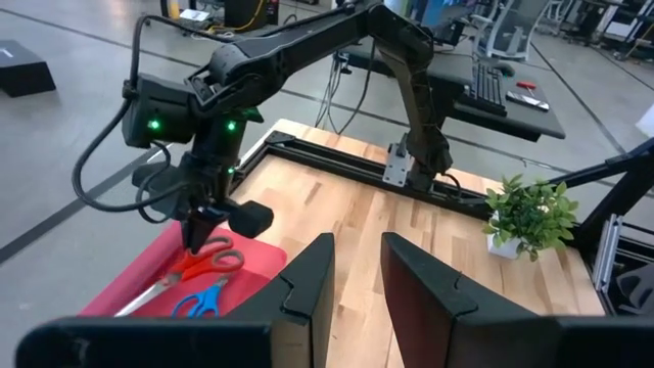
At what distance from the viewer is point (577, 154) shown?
2945mm

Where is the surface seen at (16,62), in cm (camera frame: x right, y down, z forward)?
(-223.9, -89.0, 234.8)

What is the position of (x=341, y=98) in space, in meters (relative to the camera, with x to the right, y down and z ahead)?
(0.113, -0.842, 3.147)

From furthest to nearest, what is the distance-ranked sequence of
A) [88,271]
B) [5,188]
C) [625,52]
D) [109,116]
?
[625,52] > [109,116] > [5,188] > [88,271]

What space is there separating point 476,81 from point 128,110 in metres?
1.159

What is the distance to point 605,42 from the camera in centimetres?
540.4

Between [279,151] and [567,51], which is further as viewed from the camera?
[567,51]

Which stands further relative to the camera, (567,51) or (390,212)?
(567,51)

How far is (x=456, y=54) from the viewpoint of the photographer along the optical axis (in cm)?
117.3

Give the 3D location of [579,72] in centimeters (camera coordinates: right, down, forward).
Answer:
(377.4, -173.9, 494.1)

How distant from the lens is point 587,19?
17.880ft

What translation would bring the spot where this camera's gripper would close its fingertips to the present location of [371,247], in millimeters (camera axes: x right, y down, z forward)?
(67, 94, 508)

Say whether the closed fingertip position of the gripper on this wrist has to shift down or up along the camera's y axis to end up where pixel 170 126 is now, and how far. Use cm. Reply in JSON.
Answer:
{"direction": "up", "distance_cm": 8.4}

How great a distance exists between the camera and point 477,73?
1.270 meters

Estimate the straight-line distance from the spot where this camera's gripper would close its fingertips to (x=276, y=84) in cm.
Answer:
31.8

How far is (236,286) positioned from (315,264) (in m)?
0.468

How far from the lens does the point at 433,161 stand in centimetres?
68.3

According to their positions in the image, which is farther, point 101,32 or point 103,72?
point 101,32

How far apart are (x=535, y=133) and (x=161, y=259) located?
1093mm

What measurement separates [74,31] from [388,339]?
176.89 inches

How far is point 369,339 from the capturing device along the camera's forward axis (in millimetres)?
475

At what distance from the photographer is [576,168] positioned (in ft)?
9.062

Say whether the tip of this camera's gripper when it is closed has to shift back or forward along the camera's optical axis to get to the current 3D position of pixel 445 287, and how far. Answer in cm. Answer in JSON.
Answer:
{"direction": "back", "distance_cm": 4.1}

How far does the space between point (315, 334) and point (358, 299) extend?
0.490 metres

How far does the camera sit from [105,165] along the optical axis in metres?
1.972

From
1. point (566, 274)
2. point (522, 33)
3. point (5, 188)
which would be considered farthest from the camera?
point (522, 33)

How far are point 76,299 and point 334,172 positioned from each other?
1240 mm
